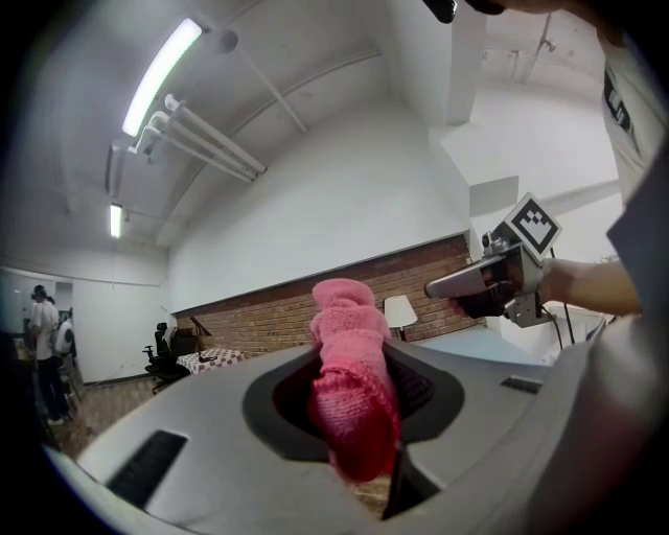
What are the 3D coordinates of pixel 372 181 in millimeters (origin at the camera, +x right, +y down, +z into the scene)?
(225, -620, 1091)

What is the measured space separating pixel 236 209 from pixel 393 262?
1884 millimetres

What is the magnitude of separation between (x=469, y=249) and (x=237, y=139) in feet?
8.280

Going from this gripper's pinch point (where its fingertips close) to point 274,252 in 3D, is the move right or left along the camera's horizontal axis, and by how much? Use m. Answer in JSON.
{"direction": "left", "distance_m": 0.623}

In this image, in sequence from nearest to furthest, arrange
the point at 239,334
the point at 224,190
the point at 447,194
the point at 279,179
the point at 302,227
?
the point at 447,194, the point at 302,227, the point at 279,179, the point at 239,334, the point at 224,190

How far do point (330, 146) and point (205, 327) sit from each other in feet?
10.159

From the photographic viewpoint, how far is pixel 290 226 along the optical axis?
1318 millimetres

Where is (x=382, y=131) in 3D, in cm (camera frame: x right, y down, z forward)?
(34.0, -115.0, 110.3)

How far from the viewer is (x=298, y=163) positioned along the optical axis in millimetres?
1381

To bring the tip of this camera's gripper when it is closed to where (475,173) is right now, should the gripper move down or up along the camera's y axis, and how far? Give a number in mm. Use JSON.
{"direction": "up", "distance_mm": 555}

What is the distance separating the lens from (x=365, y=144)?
3.757 feet

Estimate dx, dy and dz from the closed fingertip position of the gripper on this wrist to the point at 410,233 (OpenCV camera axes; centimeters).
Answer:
(43.0, -25.0, 85.7)

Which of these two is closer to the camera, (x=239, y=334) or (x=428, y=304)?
(x=428, y=304)

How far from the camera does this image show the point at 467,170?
2.190 feet

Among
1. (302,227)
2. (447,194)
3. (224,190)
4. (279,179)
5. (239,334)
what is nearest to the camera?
(447,194)

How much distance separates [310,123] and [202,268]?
2430mm

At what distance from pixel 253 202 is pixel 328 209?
3.258ft

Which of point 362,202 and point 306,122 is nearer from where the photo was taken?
point 362,202

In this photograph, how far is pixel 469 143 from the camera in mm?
661

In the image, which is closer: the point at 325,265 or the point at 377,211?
the point at 377,211

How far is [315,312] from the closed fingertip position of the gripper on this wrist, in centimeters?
126.8

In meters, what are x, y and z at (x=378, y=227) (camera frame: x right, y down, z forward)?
(0.248, -0.250, 1.045)

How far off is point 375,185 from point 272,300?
1400 mm

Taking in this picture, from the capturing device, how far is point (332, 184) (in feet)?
3.968

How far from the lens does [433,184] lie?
93.2 centimetres

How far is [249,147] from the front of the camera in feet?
4.938

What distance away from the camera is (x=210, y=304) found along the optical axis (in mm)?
1944
